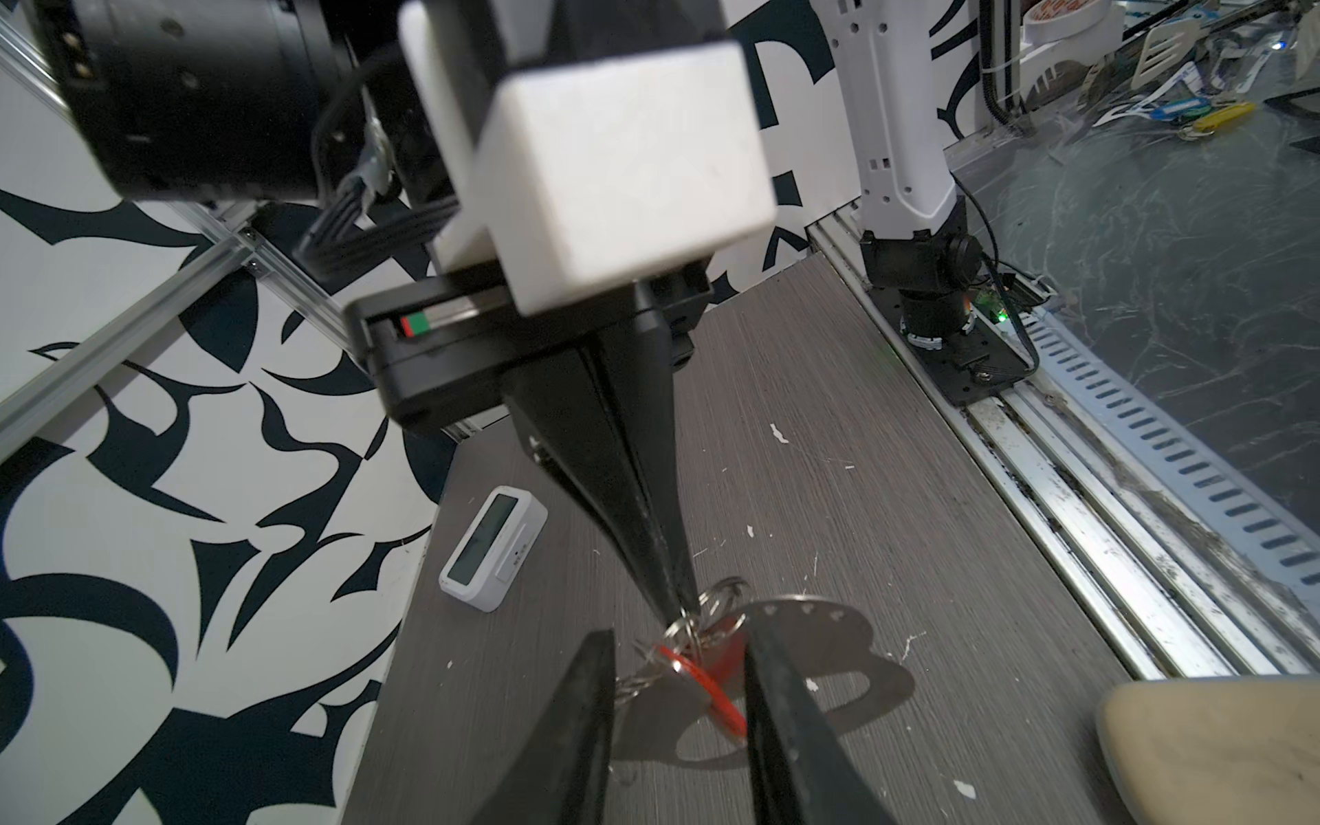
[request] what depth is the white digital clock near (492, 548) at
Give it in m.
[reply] 0.56
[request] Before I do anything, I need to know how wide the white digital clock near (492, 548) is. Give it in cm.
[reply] 8
